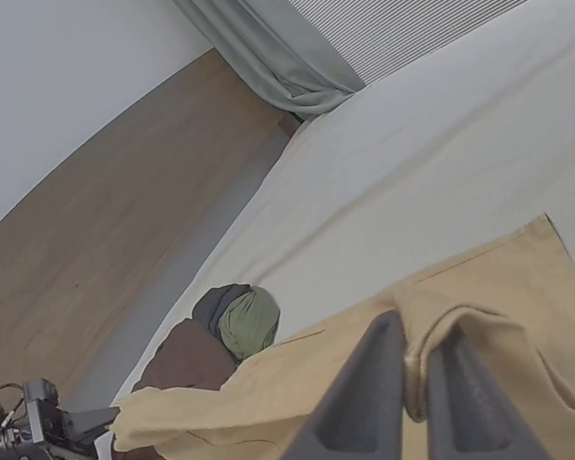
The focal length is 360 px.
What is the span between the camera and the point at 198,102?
123.2 centimetres

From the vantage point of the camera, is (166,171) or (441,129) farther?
(166,171)

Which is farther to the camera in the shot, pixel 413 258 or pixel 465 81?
pixel 465 81

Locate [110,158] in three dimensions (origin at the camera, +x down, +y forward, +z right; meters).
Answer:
(-0.185, 1.068, -0.536)

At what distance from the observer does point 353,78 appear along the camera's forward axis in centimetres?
122.5

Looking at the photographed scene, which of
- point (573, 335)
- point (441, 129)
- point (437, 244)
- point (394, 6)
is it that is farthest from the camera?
point (394, 6)

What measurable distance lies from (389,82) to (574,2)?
1.999 feet

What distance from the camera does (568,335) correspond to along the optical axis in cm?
21.6

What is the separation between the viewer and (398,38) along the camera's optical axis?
3.491 ft

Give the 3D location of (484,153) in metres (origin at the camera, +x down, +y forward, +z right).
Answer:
(-0.096, 0.430, 0.265)

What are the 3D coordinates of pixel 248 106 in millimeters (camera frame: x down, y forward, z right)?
(-449, 1322, -162)

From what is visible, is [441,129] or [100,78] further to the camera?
[100,78]

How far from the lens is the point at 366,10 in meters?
1.05

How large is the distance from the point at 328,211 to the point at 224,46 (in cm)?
88.3

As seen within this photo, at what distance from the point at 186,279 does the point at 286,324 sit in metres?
0.63

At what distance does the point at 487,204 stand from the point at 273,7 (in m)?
1.07

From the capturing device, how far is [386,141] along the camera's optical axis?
70.8 cm

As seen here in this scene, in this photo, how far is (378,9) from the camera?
102.2 cm

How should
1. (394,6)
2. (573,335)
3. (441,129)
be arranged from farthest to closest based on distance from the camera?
(394,6) > (441,129) > (573,335)

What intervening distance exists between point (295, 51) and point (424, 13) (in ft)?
1.55

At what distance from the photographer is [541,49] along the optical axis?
18.05 inches

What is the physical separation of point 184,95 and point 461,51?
924 millimetres

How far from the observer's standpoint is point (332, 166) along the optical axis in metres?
0.84
